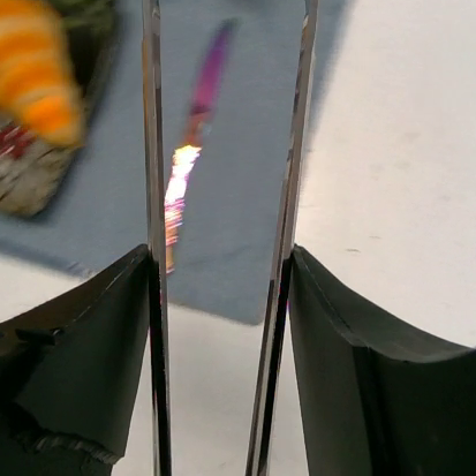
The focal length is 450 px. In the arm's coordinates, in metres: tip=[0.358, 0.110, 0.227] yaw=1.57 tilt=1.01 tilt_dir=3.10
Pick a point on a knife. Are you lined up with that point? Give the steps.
Knife: pixel (199, 107)
Where the gripper would land, going straight down: (214, 260)
Error right in the image ≈ -0.014 m
Error up in the image ≈ 0.123 m
Image right, in the arm's axes = (cos(yaw), sin(yaw)) = (cos(1.57), sin(1.57)) = (0.001, 1.000)
Image up, in the arm's axes = (-sin(yaw), cos(yaw)) = (-1.000, 0.001)
Move = error right × image right + error up × image up = -0.014 × (0.001, 1.000) + 0.123 × (-1.000, 0.001) = (-0.123, -0.014) m
Target = tip + move = (0.358, 0.110) + (-0.123, -0.014) = (0.235, 0.096) m
Distance to move = √((-0.123)² + (-0.014)²) = 0.124 m
Lined up (within 0.02 m)? 0.124 ≥ 0.02, so no
